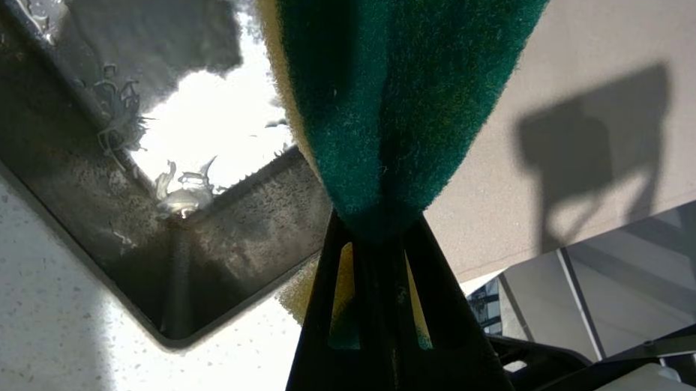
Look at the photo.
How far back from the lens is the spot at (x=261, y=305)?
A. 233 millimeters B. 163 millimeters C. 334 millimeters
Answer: C.
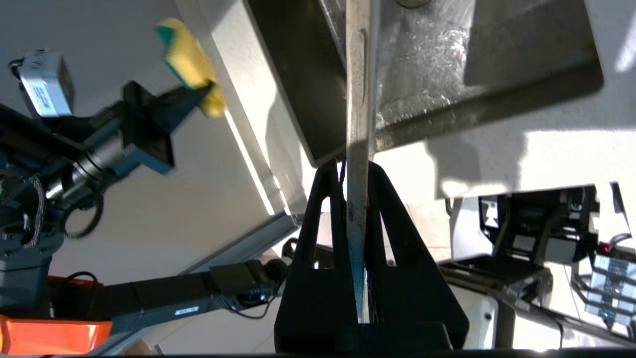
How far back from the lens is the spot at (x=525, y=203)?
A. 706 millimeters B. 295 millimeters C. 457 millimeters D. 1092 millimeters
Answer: D.
